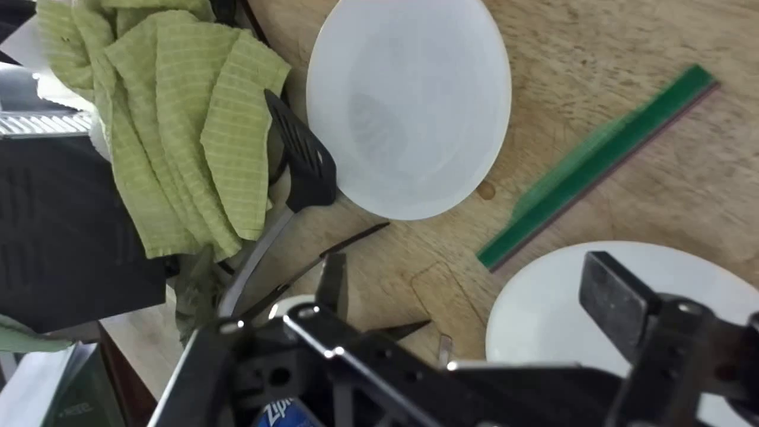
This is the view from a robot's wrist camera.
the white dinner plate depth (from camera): 0.277 meters
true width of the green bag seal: 0.024 meters
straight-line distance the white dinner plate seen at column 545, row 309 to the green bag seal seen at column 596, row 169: 0.092 meters
